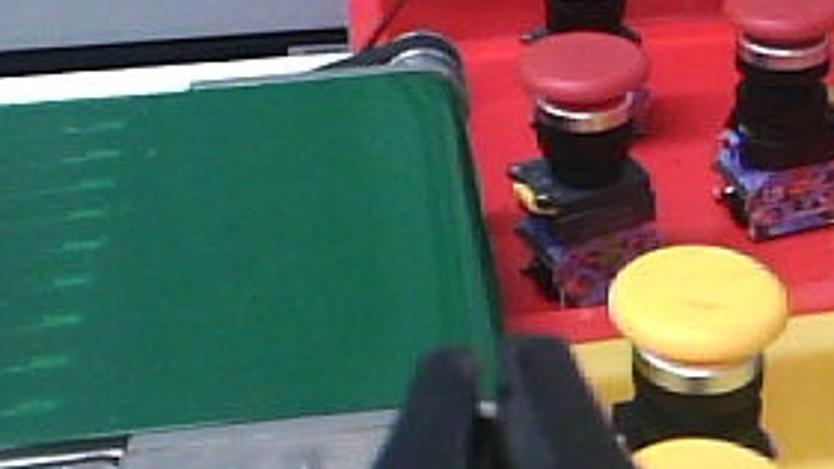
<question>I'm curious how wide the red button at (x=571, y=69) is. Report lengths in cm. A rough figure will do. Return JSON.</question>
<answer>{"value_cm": 4}</answer>
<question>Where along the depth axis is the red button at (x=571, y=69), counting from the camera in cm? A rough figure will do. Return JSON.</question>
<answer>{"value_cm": 41}</answer>
